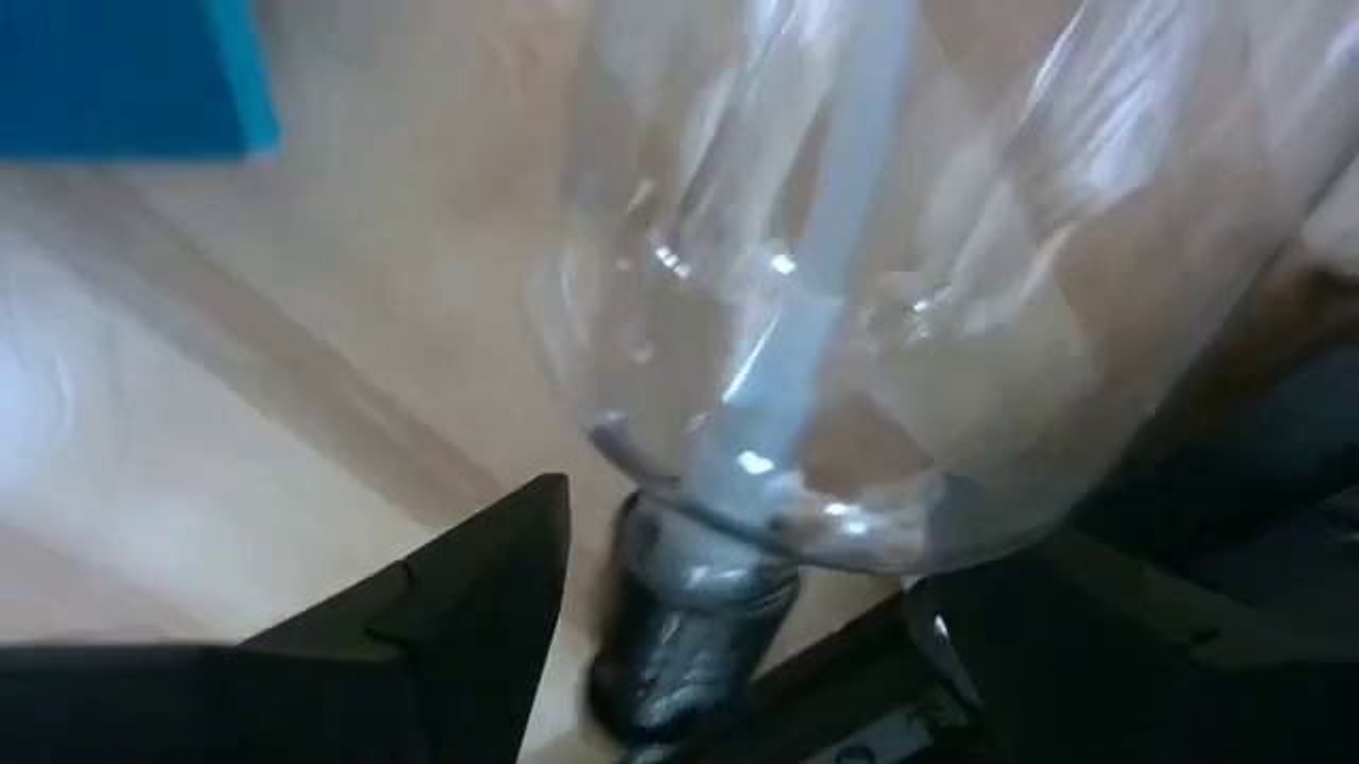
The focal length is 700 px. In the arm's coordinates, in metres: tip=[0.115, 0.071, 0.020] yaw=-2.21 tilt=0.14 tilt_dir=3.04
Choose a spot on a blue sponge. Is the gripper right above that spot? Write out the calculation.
Blue sponge: pixel (134, 83)
Going straight down, the gripper lands at: (721, 403)
Gap right in the image: about -0.073 m
Gap up in the image: about 0.062 m
Image right, in the arm's axes = (cos(yaw), sin(yaw)) = (cos(-2.21), sin(-2.21)) = (-0.597, -0.803)
Image up, in the arm's axes = (-sin(yaw), cos(yaw)) = (0.803, -0.597)
Move = gap right * image right + gap up * image up = -0.073 * (-0.597, -0.803) + 0.062 * (0.803, -0.597) = (0.093, 0.022) m
New position = tip + move = (0.115, 0.071) + (0.093, 0.022) = (0.208, 0.093) m
Length of the move = sqrt(0.093^2 + 0.022^2) = 0.096 m
Lined up (within 0.02 m)? 0.096 >= 0.02, so no
